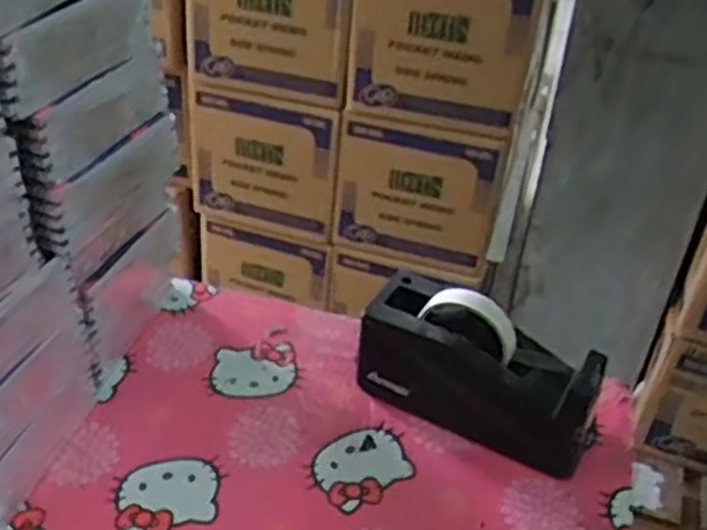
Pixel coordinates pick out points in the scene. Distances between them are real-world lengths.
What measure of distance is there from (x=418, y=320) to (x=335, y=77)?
0.877 meters

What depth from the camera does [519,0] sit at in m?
1.346

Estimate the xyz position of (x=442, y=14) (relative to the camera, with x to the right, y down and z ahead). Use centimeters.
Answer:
(14.5, -41.1, 132.4)

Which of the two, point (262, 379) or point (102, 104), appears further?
point (262, 379)

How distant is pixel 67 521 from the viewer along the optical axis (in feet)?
2.008

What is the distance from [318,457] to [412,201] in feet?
2.956

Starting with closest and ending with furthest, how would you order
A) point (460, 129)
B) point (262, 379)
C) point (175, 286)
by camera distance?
1. point (262, 379)
2. point (175, 286)
3. point (460, 129)

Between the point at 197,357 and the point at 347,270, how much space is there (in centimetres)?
91.8

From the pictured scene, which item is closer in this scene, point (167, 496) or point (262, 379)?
point (167, 496)

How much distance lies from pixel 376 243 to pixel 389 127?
0.815 feet

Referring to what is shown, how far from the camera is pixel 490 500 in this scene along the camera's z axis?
65.0 centimetres

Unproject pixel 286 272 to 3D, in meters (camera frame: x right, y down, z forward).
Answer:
(-0.144, 0.016, 1.726)

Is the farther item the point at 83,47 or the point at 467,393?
the point at 467,393

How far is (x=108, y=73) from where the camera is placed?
0.611 m

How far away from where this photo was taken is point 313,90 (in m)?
1.477

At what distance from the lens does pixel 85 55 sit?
57.7cm

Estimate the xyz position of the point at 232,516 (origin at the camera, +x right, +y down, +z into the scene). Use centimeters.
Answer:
(-9.4, 19.6, 62.2)

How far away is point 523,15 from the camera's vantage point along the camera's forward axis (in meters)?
1.309

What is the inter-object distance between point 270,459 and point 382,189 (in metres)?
0.925

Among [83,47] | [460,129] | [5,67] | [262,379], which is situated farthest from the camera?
[460,129]

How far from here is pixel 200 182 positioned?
1.647 meters

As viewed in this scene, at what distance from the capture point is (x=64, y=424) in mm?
664

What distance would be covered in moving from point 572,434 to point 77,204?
1.381 feet
